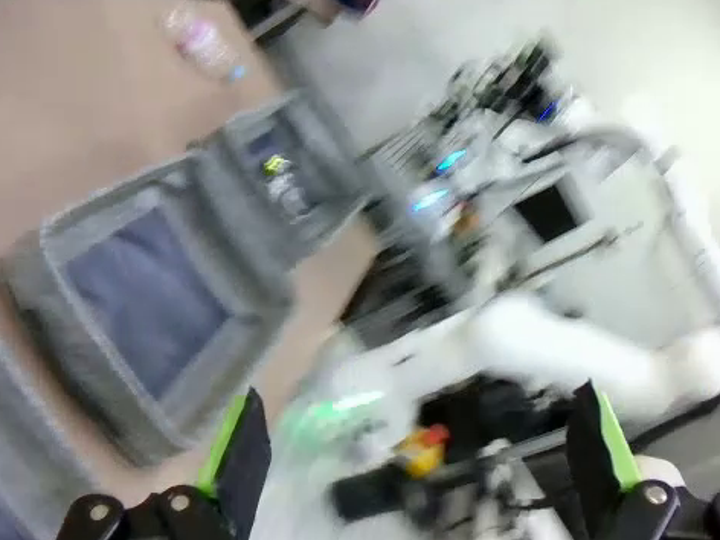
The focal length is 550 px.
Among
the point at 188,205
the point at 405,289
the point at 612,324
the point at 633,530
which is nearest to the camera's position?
the point at 633,530

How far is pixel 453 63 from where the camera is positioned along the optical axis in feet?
10.12

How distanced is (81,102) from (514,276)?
7.612 ft

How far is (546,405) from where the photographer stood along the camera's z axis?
218.3cm

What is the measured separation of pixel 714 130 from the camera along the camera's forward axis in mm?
2850

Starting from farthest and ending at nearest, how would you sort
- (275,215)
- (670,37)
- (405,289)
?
(670,37)
(405,289)
(275,215)

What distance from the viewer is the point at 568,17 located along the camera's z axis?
2829 millimetres

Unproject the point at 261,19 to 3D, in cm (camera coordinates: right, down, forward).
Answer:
(-59.2, -146.8, 300.2)

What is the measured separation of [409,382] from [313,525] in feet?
0.96

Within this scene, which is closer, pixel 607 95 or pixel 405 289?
pixel 405 289

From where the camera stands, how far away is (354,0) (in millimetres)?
2349

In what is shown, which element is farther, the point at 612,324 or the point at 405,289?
the point at 612,324

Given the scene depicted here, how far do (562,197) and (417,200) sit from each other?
1.10m

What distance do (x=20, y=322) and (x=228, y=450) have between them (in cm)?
39.1

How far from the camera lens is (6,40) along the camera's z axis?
0.48 metres

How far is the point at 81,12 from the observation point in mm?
609

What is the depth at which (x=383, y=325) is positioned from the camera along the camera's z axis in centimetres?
223.4

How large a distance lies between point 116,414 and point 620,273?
11.238 feet

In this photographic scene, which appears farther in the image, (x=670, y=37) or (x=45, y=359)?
(x=670, y=37)

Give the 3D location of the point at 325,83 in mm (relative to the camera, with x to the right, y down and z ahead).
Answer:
(-220, -1154, 3299)

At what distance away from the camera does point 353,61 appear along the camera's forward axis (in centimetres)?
320.6

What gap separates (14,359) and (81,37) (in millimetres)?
425

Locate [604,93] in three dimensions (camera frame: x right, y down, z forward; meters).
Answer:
(1.449, -1.046, 2.961)
